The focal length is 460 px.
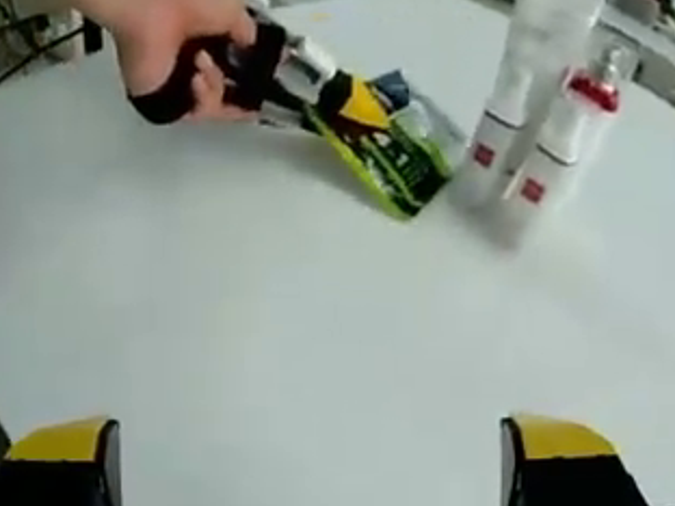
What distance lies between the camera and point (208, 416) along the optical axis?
0.660 feet

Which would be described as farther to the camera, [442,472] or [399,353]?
[399,353]

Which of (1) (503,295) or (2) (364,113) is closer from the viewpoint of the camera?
(1) (503,295)

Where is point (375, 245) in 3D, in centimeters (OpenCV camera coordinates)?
(2.6, -0.5, 30.9)

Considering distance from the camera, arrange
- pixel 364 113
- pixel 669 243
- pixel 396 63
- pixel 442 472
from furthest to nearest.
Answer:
pixel 396 63
pixel 669 243
pixel 364 113
pixel 442 472

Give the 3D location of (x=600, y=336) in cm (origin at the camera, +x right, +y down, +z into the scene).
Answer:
(19.2, 6.3, 29.2)

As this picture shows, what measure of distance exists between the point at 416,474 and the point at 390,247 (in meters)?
0.156

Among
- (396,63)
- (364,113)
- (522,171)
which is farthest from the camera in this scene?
(396,63)

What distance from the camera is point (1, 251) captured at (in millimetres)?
230

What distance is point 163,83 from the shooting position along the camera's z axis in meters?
0.252

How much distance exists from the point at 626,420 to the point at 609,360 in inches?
1.90

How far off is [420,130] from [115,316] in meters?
0.274

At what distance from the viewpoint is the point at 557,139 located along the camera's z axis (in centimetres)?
26.7

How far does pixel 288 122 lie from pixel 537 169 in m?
0.184

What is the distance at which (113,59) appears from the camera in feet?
1.400

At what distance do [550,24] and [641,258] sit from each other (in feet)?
0.821

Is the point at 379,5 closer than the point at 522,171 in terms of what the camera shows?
No

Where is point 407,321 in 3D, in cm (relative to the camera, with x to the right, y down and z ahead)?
(4.2, 4.0, 26.8)

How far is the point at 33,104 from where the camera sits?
34.0 centimetres

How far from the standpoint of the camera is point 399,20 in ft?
2.393

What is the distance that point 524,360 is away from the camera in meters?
0.265

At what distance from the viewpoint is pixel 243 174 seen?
333mm

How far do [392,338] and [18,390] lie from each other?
0.204m
